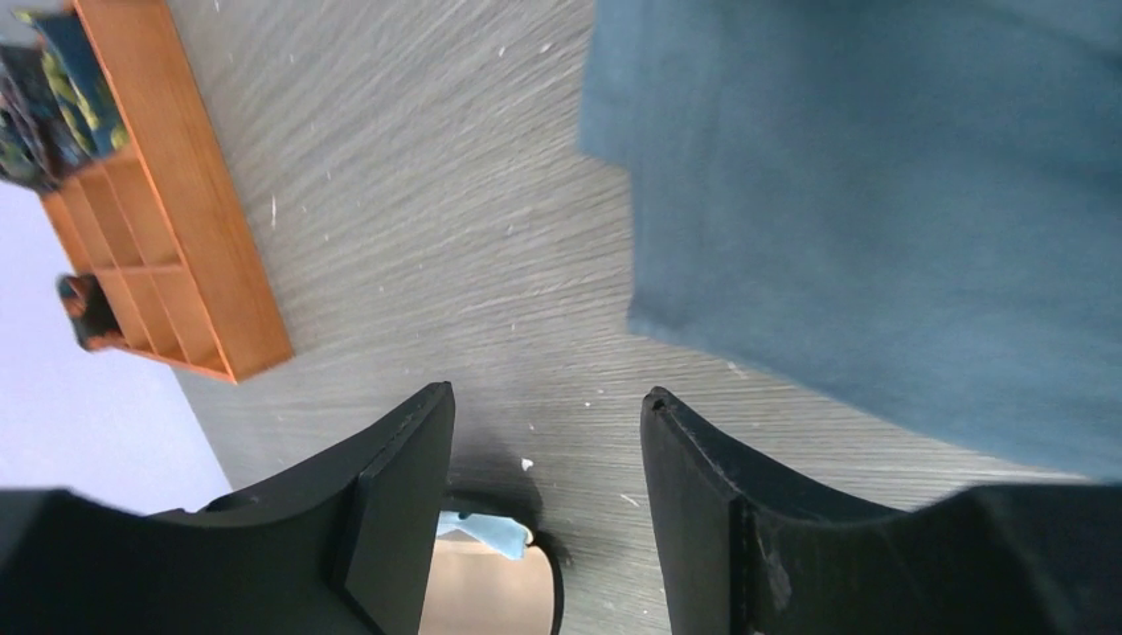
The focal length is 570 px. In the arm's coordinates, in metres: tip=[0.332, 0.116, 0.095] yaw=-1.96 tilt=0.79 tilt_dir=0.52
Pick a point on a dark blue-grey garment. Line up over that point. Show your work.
Dark blue-grey garment: at (867, 144)
Spot straight below the gripper: (682, 305)
Error right in the image ≈ 0.050 m
Error up in the image ≈ 0.058 m
Image right, in the arm's axes = (cos(yaw), sin(yaw)) = (cos(-1.96), sin(-1.96)) = (-0.379, -0.925)
Image up, in the arm's axes = (-sin(yaw), cos(yaw)) = (0.925, -0.379)
Move = error right × image right + error up × image up = 0.050 × (-0.379, -0.925) + 0.058 × (0.925, -0.379) = (0.035, -0.068) m
Target = tip + move = (0.332, 0.116) + (0.035, -0.068) = (0.367, 0.048) m
Distance to move = √(0.035² + (-0.068)²) = 0.076 m
Lined up before the move (within 0.02 m)? 0.076 ≥ 0.02, so no
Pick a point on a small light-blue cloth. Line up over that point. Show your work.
Small light-blue cloth: at (500, 532)
Spot straight below the gripper: (682, 305)
Error right in the image ≈ -0.087 m
Error up in the image ≈ -0.150 m
Image right, in the arm's axes = (cos(yaw), sin(yaw)) = (cos(-1.96), sin(-1.96)) = (-0.379, -0.925)
Image up, in the arm's axes = (-sin(yaw), cos(yaw)) = (0.925, -0.379)
Move = error right × image right + error up × image up = -0.087 × (-0.379, -0.925) + (-0.150) × (0.925, -0.379) = (-0.106, 0.137) m
Target = tip + move = (0.332, 0.116) + (-0.106, 0.137) = (0.226, 0.253) m
Distance to move = √((-0.106)² + 0.137²) = 0.173 m
Lined up before the move (within 0.02 m)? 0.173 ≥ 0.02, so no
